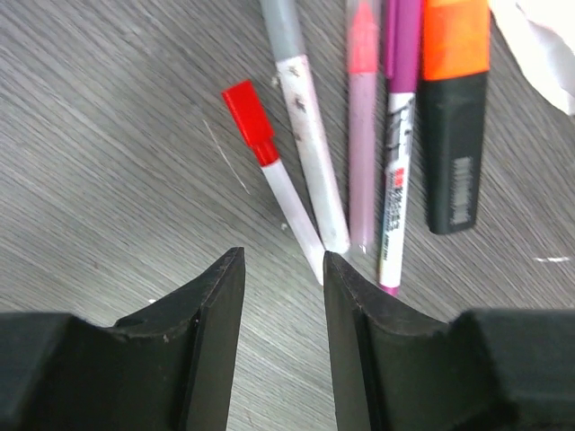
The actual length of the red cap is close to 3.3 centimeters.
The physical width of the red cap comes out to 1.2 centimeters.
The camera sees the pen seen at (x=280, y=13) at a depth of 12.9 centimeters.
